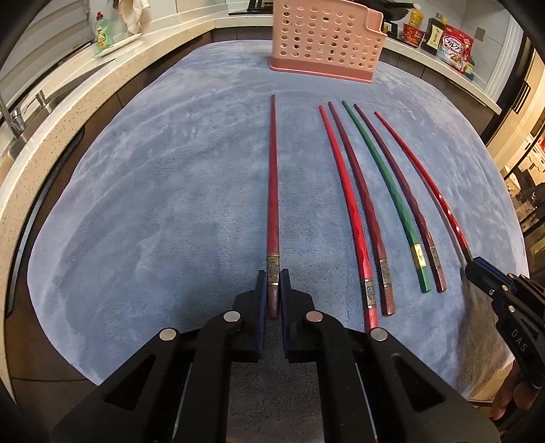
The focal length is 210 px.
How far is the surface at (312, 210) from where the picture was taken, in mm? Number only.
154
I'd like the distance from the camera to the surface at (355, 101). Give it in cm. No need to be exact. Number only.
24
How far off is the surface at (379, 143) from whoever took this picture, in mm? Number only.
198
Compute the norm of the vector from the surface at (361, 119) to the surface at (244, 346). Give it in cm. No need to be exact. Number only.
26
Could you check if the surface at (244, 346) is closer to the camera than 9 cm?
Yep.
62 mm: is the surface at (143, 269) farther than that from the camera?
Yep.
